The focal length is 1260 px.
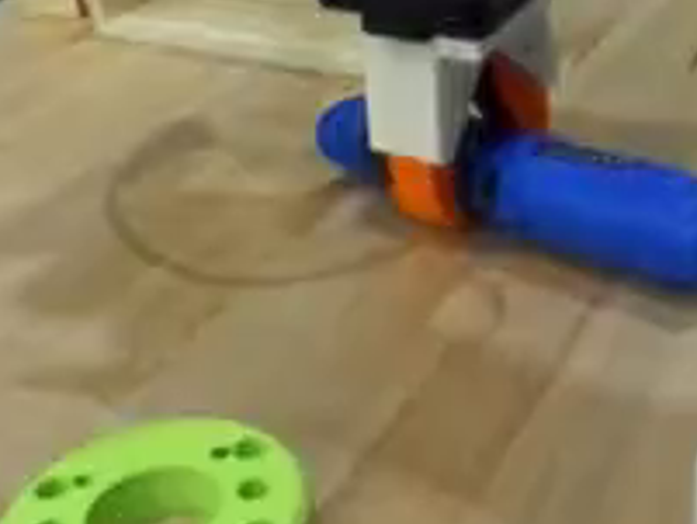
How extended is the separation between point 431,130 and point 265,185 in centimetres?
12.5

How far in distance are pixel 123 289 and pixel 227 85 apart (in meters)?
0.189

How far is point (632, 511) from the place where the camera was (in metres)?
0.388

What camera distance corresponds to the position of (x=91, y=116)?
2.212 feet

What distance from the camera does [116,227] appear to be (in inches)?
22.70

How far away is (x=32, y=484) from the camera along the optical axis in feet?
1.343

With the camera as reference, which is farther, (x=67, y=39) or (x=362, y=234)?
(x=67, y=39)

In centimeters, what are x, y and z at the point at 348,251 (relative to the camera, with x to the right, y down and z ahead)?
(0.1, -0.4, 53.8)

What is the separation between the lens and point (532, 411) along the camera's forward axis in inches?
17.15

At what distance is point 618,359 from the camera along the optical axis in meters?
0.453

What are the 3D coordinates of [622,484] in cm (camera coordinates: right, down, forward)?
(8.7, 7.2, 39.9)

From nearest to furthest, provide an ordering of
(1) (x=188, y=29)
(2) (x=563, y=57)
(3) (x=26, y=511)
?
(3) (x=26, y=511) < (2) (x=563, y=57) < (1) (x=188, y=29)

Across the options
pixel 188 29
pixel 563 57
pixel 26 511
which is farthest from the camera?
pixel 188 29

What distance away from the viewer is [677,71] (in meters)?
0.651

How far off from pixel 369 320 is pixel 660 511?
0.151 meters

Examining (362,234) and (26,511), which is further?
(362,234)

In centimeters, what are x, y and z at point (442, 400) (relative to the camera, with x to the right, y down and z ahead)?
(3.3, 4.9, 44.8)

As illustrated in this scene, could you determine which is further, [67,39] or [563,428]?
[67,39]

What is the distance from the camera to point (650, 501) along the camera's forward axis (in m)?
0.391

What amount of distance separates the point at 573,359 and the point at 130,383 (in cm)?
15.9

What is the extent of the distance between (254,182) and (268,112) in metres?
0.070

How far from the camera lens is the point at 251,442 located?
0.412 metres

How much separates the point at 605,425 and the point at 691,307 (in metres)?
0.076
